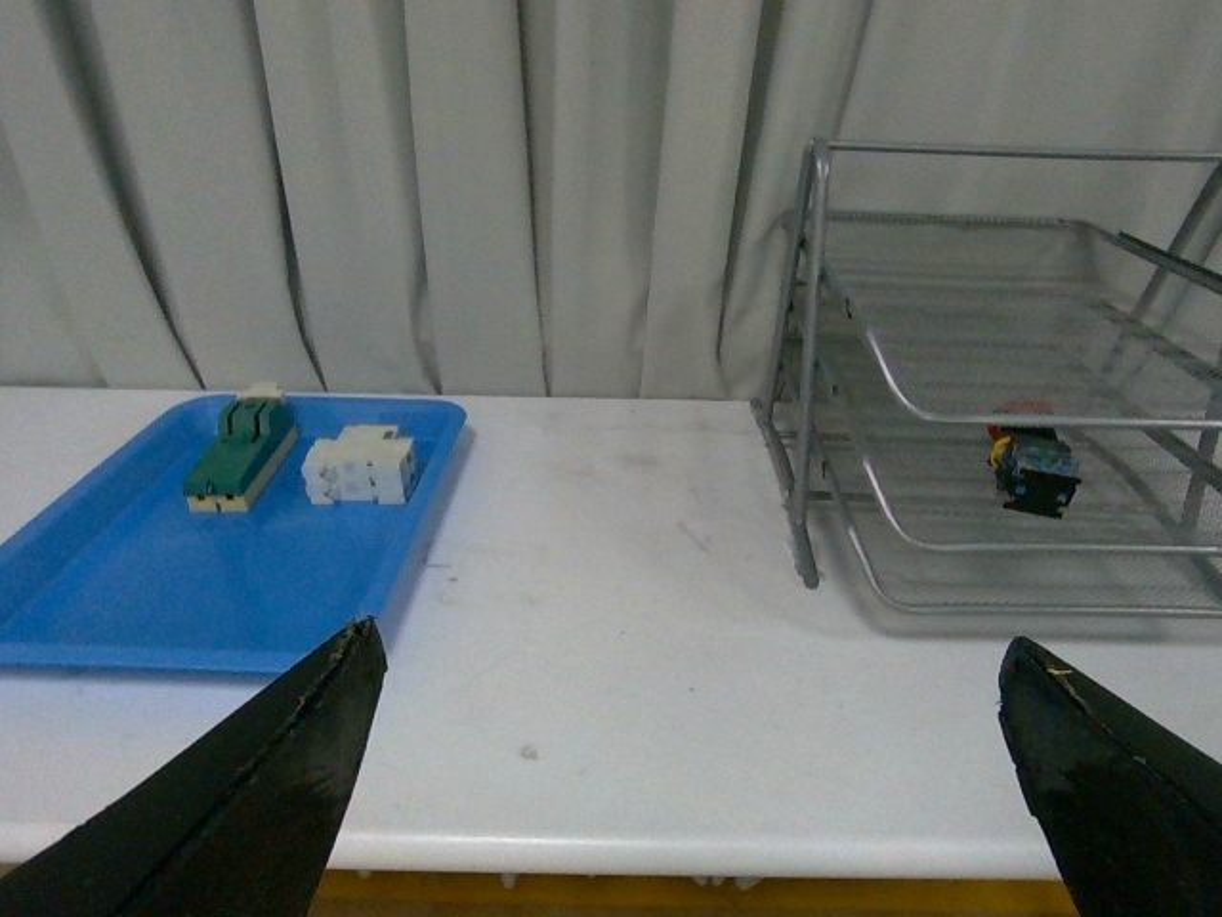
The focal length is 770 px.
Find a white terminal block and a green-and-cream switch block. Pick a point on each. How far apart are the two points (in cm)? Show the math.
White terminal block: pixel (359, 469), depth ≈ 56.6 cm
Green-and-cream switch block: pixel (241, 453), depth ≈ 59.0 cm
Difference across the image ≈ 10.1 cm
Depth difference = 59.0 - 56.6 = 2.4 cm
Total distance = √(difference across the image² + depth difference²) = √(10.1² + 2.4²) = 10.4 cm
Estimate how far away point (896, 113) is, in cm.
59.5
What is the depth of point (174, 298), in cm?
68.9
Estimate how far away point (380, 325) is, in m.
0.70
